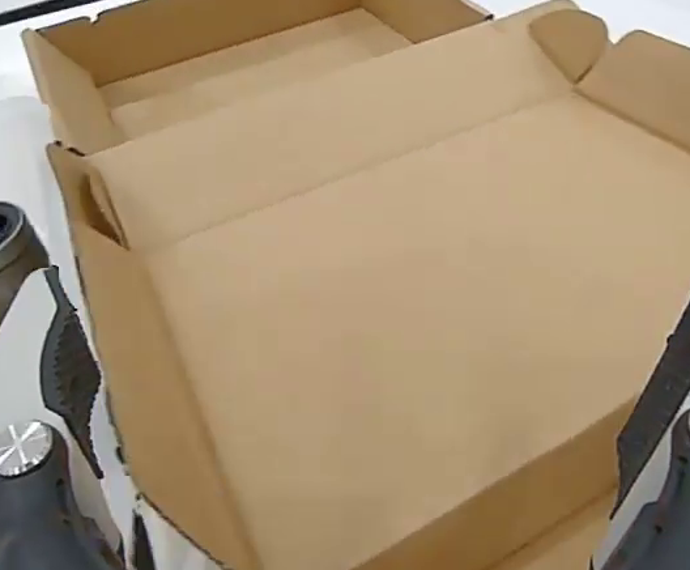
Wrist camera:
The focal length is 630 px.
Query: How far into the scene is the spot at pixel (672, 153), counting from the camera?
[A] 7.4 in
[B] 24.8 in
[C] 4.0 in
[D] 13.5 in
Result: [D]
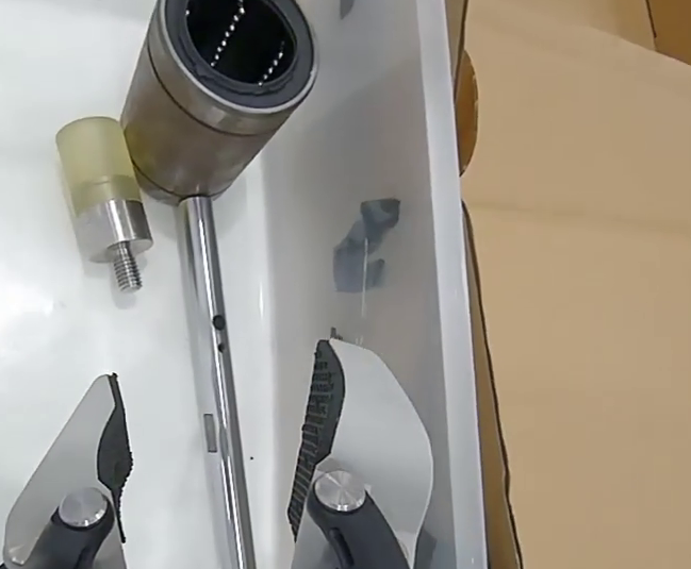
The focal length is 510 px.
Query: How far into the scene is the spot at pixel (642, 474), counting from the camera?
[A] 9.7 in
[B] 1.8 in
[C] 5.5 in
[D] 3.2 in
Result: [A]
